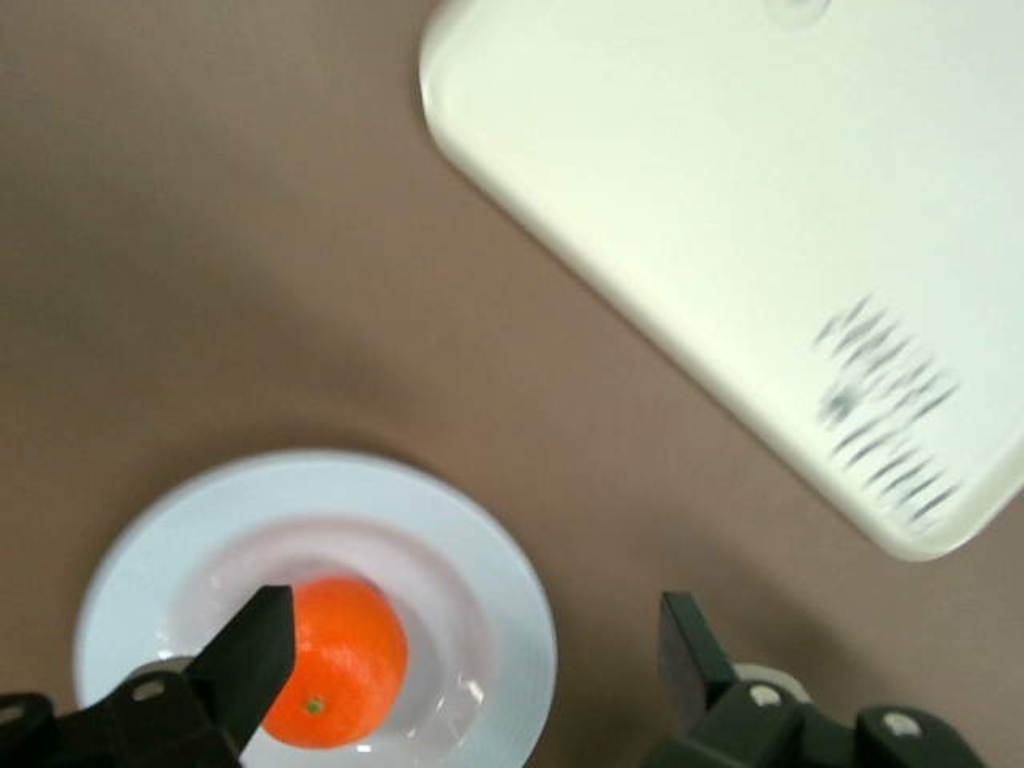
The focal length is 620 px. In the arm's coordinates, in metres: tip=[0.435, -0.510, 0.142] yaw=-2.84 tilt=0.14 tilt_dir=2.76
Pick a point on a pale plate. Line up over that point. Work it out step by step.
Pale plate: at (480, 544)
Going straight down, the gripper lands at: (463, 464)
Offset right in the picture ≈ 0.007 m
Offset up in the picture ≈ -0.035 m
Picture right, in the arm's axes = (cos(yaw), sin(yaw)) = (cos(-2.84), sin(-2.84)) = (-0.955, -0.297)
Picture up, in the arm's axes = (-sin(yaw), cos(yaw)) = (0.297, -0.955)
Move = offset right · picture right + offset up · picture up = 0.007 · (-0.955, -0.297) + (-0.035) · (0.297, -0.955) = (-0.017, 0.031) m
New position = tip + move = (0.435, -0.510) + (-0.017, 0.031) = (0.418, -0.479) m
Length of the move = √((-0.017)² + 0.031²) = 0.035 m
Lined up before the move (within 0.02 m)? 0.035 ≥ 0.02, so no
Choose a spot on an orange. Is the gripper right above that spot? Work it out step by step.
Orange: at (327, 664)
Going straight down, the gripper lands at: (463, 464)
Offset right in the picture ≈ -0.061 m
Offset up in the picture ≈ -0.068 m
Picture right, in the arm's axes = (cos(yaw), sin(yaw)) = (cos(-2.84), sin(-2.84)) = (-0.955, -0.297)
Picture up, in the arm's axes = (-sin(yaw), cos(yaw)) = (0.297, -0.955)
Move = offset right · picture right + offset up · picture up = -0.061 · (-0.955, -0.297) + (-0.068) · (0.297, -0.955) = (0.038, 0.083) m
New position = tip + move = (0.435, -0.510) + (0.038, 0.083) = (0.473, -0.427) m
Length of the move = √(0.038² + 0.083²) = 0.091 m
Lined up (within 0.02 m)? 0.091 ≥ 0.02, so no
